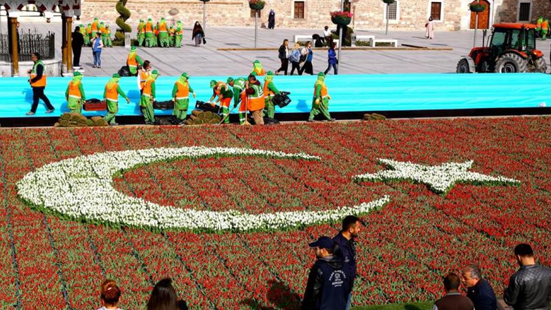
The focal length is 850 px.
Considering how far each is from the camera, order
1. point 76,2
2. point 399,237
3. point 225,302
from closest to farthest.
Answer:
point 225,302, point 399,237, point 76,2

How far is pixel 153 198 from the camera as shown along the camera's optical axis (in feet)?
49.4

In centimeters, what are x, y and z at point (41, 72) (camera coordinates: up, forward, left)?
(206, 2126, 586)

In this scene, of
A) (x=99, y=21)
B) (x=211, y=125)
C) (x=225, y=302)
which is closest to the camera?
(x=225, y=302)

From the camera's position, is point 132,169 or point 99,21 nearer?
point 132,169

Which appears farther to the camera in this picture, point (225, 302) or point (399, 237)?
point (399, 237)

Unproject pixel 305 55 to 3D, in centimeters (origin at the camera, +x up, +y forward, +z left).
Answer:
(354, 3021, -108)

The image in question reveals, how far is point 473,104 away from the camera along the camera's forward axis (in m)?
24.6

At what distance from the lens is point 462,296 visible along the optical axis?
26.9 feet

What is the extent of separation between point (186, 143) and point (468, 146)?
6.54 metres

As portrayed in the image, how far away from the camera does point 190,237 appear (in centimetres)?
1316

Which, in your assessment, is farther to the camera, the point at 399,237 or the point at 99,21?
the point at 99,21

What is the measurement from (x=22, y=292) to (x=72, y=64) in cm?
2161

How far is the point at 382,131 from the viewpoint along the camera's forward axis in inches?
834

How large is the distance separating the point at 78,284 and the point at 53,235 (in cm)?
210

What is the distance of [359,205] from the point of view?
48.3 feet

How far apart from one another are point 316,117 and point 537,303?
14674 millimetres

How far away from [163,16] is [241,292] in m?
47.5

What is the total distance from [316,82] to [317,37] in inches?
852

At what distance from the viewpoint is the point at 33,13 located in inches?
2113

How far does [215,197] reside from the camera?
15.2 meters

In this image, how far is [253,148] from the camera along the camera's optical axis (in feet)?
61.9

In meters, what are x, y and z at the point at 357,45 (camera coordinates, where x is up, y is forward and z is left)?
(5.98, 45.96, -4.48)
